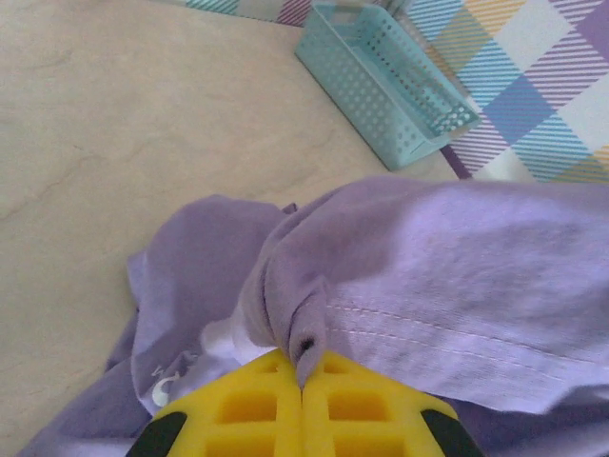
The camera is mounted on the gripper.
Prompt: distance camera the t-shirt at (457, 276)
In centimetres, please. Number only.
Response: 10.6

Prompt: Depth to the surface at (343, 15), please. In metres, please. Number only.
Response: 0.630

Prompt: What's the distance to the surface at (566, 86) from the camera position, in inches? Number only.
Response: 23.4

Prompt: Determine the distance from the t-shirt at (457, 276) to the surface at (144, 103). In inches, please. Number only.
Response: 16.5

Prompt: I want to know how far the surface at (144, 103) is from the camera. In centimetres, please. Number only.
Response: 42.4

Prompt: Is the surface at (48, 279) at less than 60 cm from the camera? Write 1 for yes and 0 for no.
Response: 1

